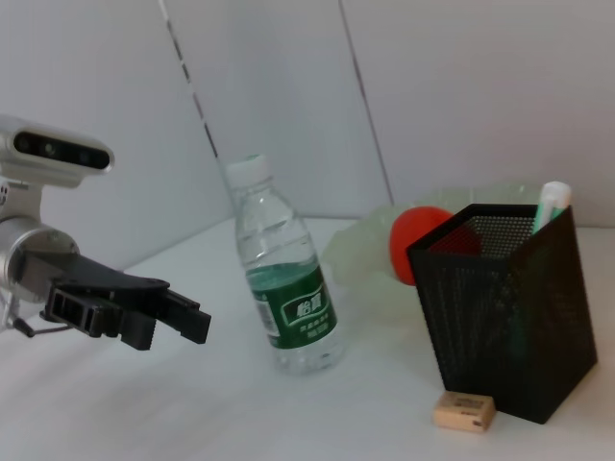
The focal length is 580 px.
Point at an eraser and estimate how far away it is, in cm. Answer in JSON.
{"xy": [464, 411], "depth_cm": 35.5}
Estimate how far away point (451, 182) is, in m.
0.67
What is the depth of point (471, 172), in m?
0.64
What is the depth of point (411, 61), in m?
0.64
